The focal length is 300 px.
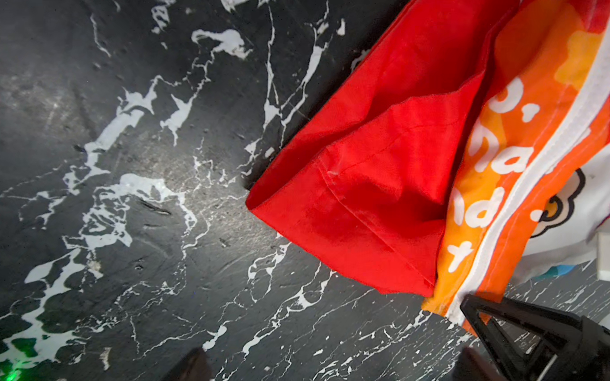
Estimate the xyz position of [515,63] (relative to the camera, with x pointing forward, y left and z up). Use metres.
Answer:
(0.136, -0.102, 0.058)

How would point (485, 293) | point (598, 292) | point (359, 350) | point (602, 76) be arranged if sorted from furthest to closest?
point (598, 292) > point (359, 350) > point (485, 293) > point (602, 76)

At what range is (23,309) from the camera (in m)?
0.173

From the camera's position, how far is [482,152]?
0.524ft

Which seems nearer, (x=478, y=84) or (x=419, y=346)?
(x=478, y=84)

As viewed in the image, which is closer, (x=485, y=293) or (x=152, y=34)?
(x=152, y=34)

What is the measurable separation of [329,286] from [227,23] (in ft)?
0.600

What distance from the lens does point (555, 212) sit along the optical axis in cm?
20.1

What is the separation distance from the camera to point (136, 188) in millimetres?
156

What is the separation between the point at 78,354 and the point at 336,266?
168 mm

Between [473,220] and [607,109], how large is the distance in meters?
0.084

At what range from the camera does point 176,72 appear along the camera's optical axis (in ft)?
0.444

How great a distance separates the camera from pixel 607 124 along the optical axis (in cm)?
12.6

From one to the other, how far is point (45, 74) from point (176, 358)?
0.615 feet

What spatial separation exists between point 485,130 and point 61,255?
228mm

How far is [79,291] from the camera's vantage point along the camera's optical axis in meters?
0.177

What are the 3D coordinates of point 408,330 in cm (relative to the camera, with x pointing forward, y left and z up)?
(32.0, -11.6, -14.6)

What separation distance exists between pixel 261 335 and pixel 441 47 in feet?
0.757

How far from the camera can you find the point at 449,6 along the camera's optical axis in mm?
148

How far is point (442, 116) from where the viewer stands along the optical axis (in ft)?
0.531

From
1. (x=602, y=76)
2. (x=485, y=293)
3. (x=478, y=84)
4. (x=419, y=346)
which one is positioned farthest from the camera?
(x=419, y=346)

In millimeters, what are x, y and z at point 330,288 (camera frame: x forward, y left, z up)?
(241, -22, -75)
